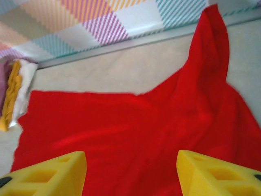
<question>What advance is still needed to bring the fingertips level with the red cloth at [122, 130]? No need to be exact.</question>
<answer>approximately 202mm</answer>
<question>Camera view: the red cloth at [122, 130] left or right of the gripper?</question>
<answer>left</answer>
